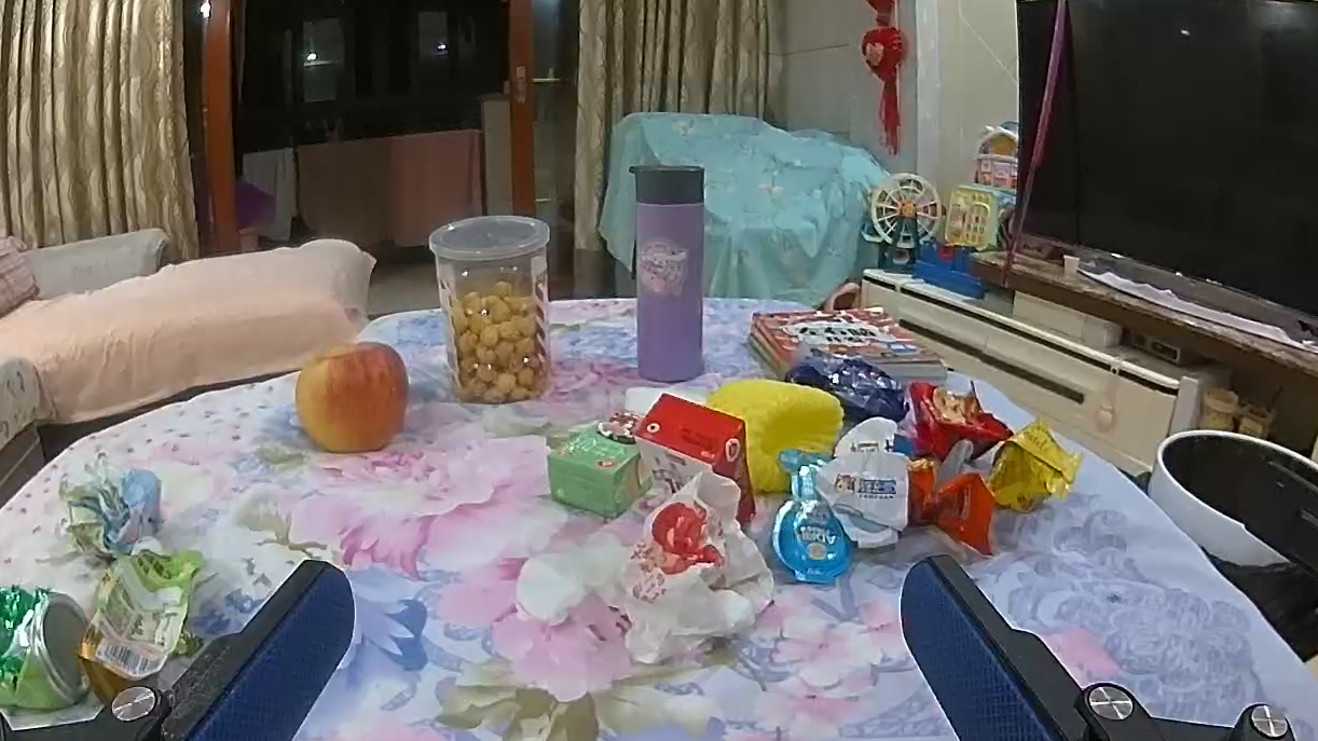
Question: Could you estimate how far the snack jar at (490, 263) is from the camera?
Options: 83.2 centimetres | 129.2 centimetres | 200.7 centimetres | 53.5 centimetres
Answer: 53.5 centimetres

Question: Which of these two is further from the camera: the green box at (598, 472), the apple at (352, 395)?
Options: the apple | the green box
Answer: the apple

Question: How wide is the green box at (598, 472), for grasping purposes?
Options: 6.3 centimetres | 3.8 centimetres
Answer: 6.3 centimetres

